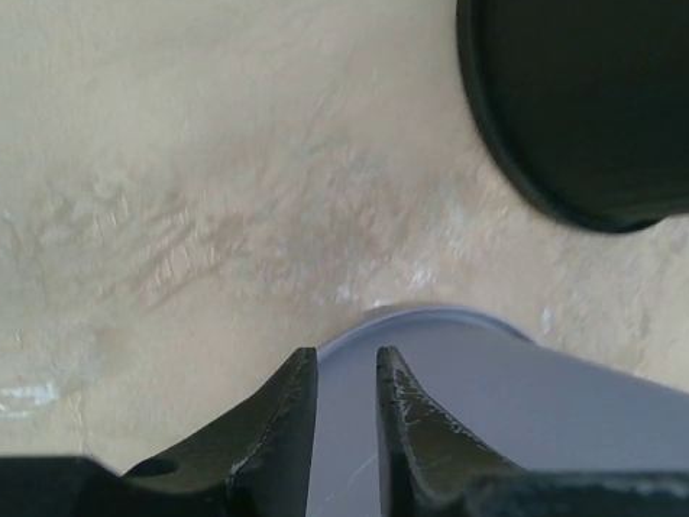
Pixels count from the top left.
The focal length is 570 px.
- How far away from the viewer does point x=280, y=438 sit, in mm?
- 86 mm
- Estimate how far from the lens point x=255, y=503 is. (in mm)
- 62 mm
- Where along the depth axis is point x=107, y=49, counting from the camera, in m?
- 0.243 m
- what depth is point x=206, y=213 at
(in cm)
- 26.2 cm
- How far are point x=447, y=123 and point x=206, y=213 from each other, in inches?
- 5.7 in
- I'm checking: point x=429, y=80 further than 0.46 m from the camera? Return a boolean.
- false
